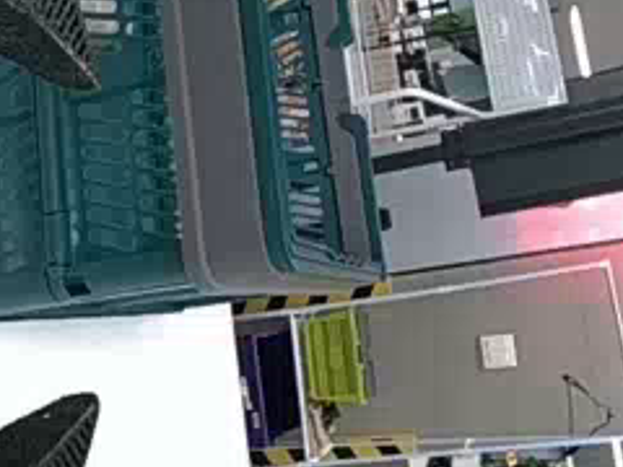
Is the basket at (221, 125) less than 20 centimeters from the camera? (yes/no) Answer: No.
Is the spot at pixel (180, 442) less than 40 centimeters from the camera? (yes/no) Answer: No.
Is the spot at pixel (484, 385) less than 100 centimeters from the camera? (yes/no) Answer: No.
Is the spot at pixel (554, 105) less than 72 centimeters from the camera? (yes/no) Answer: No.
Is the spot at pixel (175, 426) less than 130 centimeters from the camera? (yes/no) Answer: Yes.
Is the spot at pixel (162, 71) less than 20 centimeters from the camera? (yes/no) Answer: No.
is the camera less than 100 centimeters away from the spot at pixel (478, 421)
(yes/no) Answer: No.
